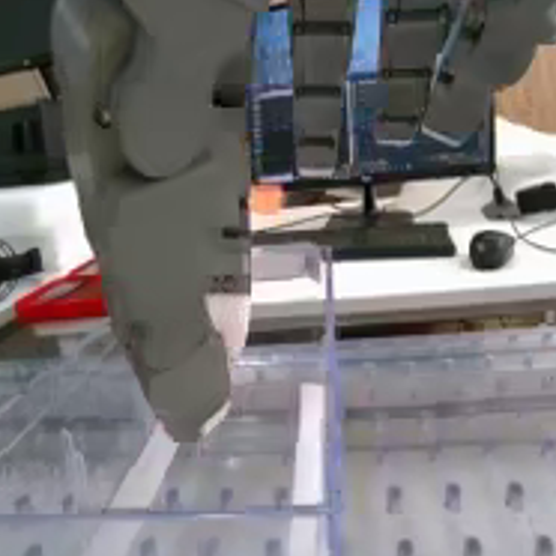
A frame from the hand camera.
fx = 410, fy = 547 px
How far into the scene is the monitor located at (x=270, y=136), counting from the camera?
37.7 inches
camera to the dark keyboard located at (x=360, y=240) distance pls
30.6 inches
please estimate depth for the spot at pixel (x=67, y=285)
28.5 inches
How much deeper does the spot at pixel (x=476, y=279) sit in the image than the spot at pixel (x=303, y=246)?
12.6 inches
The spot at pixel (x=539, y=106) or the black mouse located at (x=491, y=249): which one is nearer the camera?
The black mouse located at (x=491, y=249)
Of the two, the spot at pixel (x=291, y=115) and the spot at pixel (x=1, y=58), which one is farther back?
The spot at pixel (x=1, y=58)
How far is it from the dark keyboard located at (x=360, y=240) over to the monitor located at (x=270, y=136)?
12.5 inches
